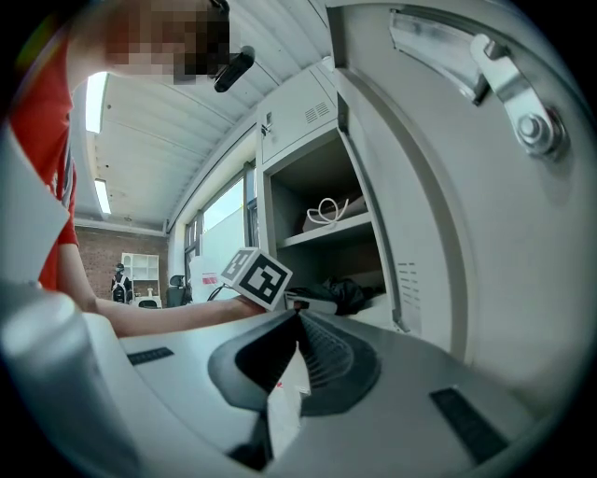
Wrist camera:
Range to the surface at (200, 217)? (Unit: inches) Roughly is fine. The surface at (200, 217) sits about 98 in away.
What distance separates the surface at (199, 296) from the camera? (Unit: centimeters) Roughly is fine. 103 cm or so.
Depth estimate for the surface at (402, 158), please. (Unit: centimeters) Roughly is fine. The camera is 10 cm from the surface at (402, 158).
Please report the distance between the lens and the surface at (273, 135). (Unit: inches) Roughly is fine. 16 in.
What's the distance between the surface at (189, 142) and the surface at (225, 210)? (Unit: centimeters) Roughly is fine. About 113 cm, straight-line.
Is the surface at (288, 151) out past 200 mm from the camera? Yes.
